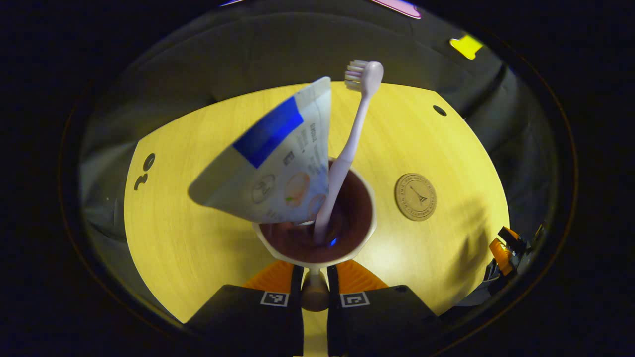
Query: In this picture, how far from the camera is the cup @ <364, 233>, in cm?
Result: 9.1 cm
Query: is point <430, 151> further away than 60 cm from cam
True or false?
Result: false
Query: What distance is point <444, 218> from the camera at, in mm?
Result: 221 mm
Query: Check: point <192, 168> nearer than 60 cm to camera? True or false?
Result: true
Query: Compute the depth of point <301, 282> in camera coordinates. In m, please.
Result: 0.080 m
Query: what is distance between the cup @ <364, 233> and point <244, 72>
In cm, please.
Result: 36.4 cm
